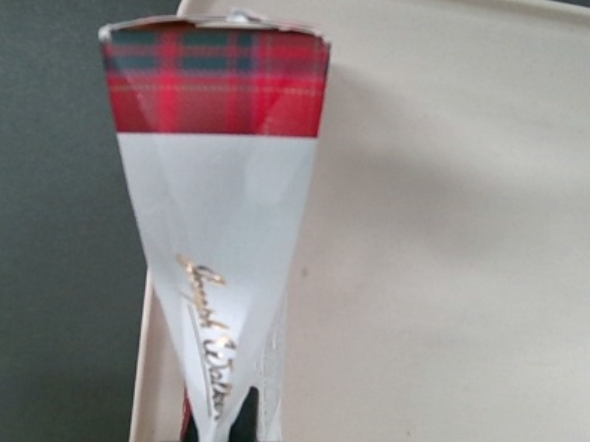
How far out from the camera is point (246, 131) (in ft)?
0.392

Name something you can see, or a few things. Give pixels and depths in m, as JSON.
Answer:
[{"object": "cream tray", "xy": [500, 235], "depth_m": 0.272}]

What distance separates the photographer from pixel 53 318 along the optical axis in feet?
0.838

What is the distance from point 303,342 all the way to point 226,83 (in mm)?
176

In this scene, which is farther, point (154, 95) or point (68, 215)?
point (68, 215)

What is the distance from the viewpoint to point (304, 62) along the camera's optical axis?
4.70 inches

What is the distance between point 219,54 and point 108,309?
0.567ft

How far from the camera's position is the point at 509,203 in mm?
269

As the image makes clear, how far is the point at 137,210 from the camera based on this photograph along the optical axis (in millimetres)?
121

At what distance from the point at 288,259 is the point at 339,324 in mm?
152

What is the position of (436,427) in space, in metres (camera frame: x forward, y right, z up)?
(0.290, 0.070, -0.103)

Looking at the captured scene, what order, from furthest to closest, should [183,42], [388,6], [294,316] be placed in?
[294,316] > [388,6] > [183,42]

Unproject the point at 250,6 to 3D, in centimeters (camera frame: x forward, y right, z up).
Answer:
(23.4, -1.8, 8.6)

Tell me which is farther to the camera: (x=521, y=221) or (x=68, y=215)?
(x=521, y=221)

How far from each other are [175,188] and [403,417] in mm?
211

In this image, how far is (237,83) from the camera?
11.8 cm

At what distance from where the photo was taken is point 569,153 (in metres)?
0.267

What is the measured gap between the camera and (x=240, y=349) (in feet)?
0.407
